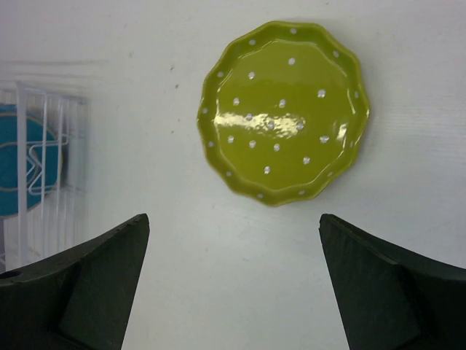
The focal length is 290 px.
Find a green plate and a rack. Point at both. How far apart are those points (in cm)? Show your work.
Green plate: at (284, 113), depth ~ 31.5 cm
Rack: at (42, 230), depth ~ 62.3 cm
Difference in the image plane ~ 51.4 cm
Depth difference = 62.3 - 31.5 = 30.8 cm
Straight-line distance = sqrt(difference in the image plane**2 + depth difference**2) = sqrt(51.4**2 + 30.8**2) = 59.9 cm
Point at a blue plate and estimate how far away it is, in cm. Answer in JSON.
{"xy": [9, 120], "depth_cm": 44.0}
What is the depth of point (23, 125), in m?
0.414
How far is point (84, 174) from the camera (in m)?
0.529
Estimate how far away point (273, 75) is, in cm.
31.6
